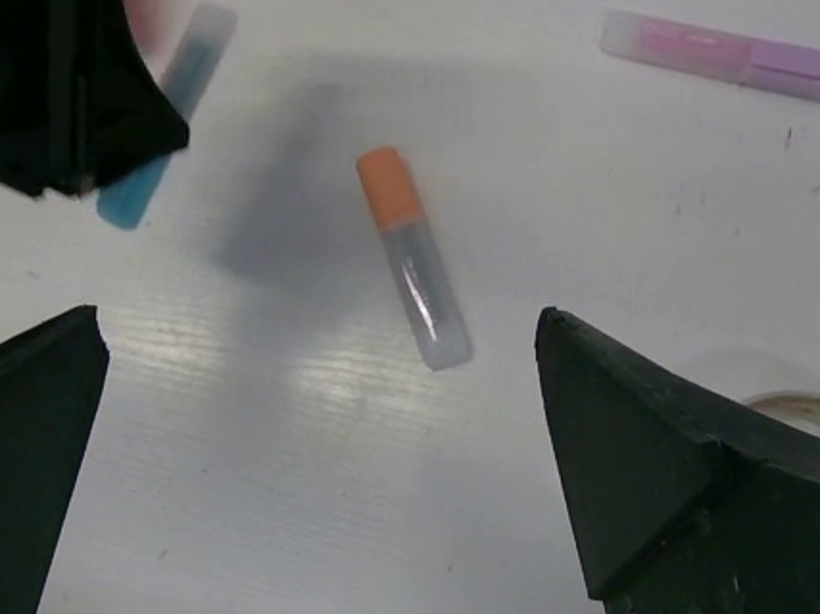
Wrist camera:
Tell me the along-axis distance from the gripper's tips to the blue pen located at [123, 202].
155 mm.
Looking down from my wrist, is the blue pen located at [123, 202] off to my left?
yes
